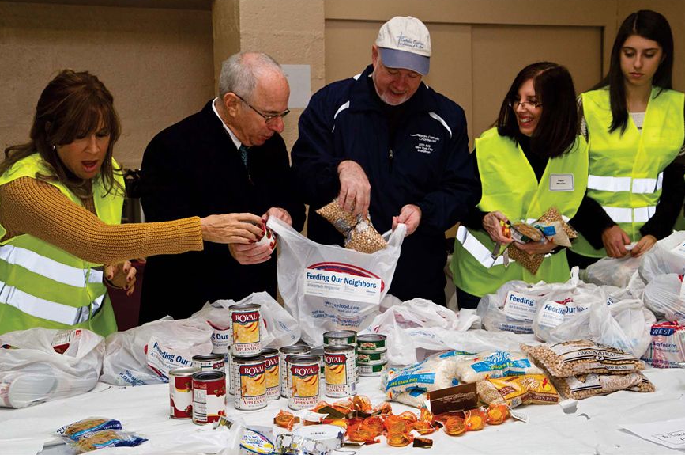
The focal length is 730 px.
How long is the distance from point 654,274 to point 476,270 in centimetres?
70

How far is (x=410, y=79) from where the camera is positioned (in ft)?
9.11

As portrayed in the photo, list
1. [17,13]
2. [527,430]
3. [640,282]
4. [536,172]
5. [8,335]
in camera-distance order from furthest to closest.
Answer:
[17,13]
[536,172]
[640,282]
[8,335]
[527,430]

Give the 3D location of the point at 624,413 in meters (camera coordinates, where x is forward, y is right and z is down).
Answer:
(1.82, 0.70, 0.46)

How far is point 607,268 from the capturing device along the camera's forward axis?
286 centimetres

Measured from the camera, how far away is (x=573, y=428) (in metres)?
1.71

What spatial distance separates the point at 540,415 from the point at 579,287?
31.3 inches

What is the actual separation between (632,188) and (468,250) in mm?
780

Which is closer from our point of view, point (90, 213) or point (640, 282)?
point (90, 213)

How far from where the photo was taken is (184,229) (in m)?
2.17

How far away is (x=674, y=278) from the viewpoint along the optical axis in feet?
7.68

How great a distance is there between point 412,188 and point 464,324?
2.26ft

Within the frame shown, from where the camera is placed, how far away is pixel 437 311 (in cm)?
243

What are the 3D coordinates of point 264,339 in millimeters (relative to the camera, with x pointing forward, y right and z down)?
(2199, -237, 339)

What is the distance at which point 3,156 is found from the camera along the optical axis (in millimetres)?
4656

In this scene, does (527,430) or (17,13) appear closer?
(527,430)

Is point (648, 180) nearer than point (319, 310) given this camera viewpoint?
No

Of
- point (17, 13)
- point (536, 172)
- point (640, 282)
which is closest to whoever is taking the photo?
point (640, 282)

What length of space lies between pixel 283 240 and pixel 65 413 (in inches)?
33.9

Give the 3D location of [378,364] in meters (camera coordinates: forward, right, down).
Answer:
(2.13, 0.10, 0.40)

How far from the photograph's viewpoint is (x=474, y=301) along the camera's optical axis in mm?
2976

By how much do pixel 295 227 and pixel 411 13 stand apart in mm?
2984

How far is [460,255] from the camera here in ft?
9.93
